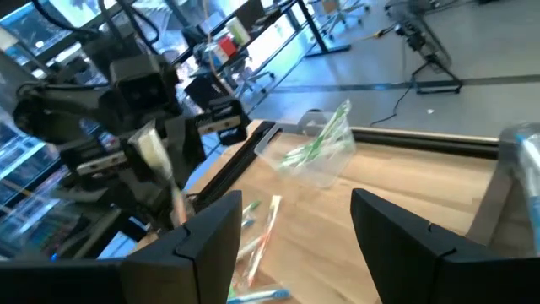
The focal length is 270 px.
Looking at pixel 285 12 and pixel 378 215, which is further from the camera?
pixel 285 12

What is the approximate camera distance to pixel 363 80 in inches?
97.64

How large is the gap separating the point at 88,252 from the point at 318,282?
734 millimetres

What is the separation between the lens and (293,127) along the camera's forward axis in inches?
29.00

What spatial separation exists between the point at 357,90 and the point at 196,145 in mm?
2333

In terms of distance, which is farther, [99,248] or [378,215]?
[99,248]

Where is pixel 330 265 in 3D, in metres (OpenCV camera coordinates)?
(0.084, 0.174, 0.414)

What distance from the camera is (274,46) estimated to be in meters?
3.92

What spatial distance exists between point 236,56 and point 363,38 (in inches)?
62.37

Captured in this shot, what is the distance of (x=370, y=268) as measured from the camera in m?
0.09

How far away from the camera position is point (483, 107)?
1530 mm

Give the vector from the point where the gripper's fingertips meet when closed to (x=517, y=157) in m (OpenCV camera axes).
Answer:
(0.268, -0.012, 0.200)

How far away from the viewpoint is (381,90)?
2.20 meters

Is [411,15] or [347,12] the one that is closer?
[411,15]

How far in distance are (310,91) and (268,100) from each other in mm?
642

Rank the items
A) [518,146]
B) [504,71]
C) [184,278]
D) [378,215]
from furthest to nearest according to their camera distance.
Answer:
[504,71] → [518,146] → [378,215] → [184,278]

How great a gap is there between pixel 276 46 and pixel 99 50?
3908mm

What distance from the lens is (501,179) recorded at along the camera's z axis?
361 mm

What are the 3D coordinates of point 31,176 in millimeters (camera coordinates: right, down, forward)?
(-2592, 270, 2859)

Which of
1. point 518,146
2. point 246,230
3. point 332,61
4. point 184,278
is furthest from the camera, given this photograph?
point 332,61

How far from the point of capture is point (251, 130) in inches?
35.16

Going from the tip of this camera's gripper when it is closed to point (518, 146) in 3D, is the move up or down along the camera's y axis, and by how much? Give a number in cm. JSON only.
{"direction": "up", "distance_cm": 2.4}

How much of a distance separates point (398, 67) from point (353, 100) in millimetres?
467

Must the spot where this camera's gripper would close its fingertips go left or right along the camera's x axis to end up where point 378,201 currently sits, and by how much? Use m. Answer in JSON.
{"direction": "right", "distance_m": 0.024}

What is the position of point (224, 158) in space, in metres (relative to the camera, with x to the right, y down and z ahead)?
(-0.161, 0.022, 0.875)

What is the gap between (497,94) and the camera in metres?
1.54

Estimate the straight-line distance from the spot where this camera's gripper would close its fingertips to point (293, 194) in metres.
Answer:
0.47
